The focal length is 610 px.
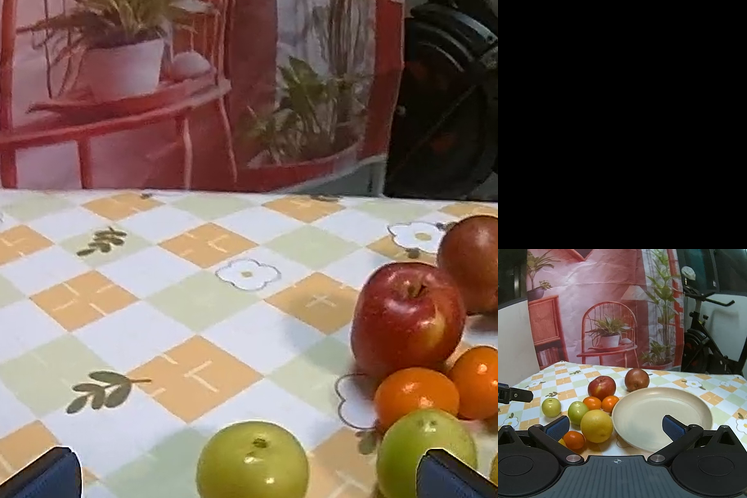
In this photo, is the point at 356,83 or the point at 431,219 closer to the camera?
the point at 431,219

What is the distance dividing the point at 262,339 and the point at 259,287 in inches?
2.28

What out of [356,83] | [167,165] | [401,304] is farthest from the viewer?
[356,83]

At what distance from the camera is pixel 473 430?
0.961ft

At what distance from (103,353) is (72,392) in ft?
0.116

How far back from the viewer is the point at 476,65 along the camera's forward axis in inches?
50.03

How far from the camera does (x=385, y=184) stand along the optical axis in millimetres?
1501

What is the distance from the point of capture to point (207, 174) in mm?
1089

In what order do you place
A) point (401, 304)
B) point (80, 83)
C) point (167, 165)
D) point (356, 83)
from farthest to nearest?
point (356, 83) → point (167, 165) → point (80, 83) → point (401, 304)

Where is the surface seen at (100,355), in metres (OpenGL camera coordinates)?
(-0.086, -0.061, -0.344)

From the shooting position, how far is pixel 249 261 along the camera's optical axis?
17.46 inches

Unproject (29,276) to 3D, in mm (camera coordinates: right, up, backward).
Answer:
(-157, -18, -419)

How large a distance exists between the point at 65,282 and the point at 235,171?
0.743 meters

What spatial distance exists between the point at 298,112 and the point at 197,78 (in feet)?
0.891

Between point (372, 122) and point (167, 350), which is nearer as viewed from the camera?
point (167, 350)

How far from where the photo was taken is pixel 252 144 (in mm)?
1138

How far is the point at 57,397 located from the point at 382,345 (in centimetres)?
17.4

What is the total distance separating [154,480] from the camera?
26.6 cm

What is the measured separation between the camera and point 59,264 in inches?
17.14

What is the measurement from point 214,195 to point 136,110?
1.467 ft

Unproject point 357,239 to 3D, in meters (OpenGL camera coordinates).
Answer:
(0.085, 0.008, -0.476)

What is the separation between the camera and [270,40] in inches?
42.25

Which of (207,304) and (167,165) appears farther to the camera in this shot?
(167,165)
